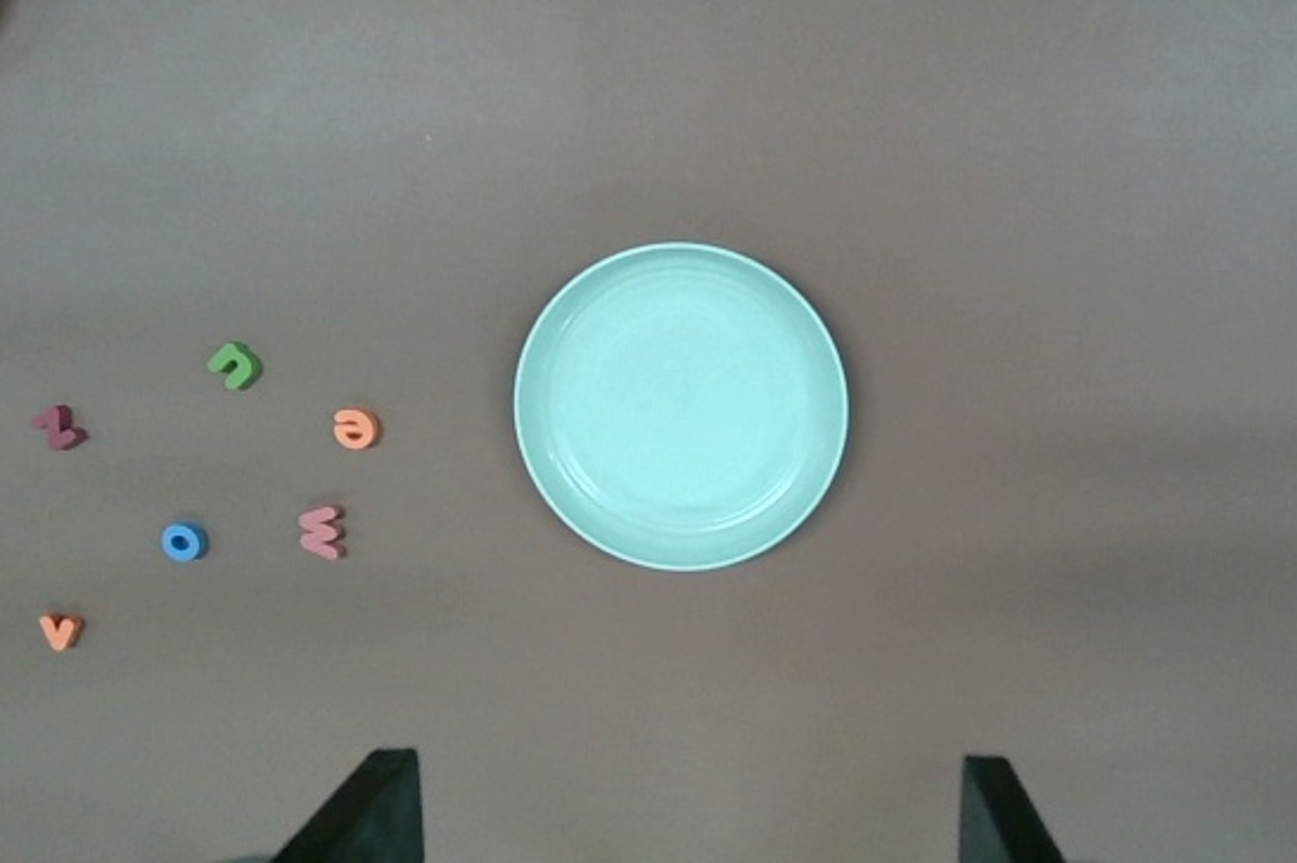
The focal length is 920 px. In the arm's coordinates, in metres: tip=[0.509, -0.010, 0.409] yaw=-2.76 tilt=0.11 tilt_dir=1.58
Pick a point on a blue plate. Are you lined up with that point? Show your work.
Blue plate: pixel (684, 397)
Where the gripper would land: (760, 398)
Gap right in the picture ≈ -0.046 m
Gap up in the picture ≈ 0.001 m
Picture right, in the arm's axes = (cos(yaw), sin(yaw)) = (cos(-2.76), sin(-2.76)) = (-0.928, -0.372)
Picture up, in the arm's axes = (-sin(yaw), cos(yaw)) = (0.372, -0.928)
Move = gap right × picture right + gap up × picture up = -0.046 × (-0.928, -0.372) + 0.001 × (0.372, -0.928) = (0.043, 0.016) m
Goal = tip + move = (0.509, -0.010) + (0.043, 0.016) = (0.552, 0.006) m
Length of the move = √(0.043² + 0.016²) = 0.046 m
Lined up (within 0.02 m)? 0.046 ≥ 0.02, so no
